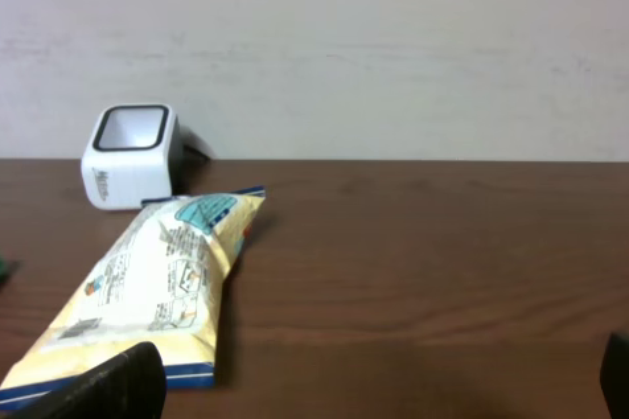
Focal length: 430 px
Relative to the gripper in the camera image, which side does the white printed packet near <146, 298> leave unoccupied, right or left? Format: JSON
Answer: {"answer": "right"}
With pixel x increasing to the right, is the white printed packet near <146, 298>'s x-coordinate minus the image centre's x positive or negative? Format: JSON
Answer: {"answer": "negative"}
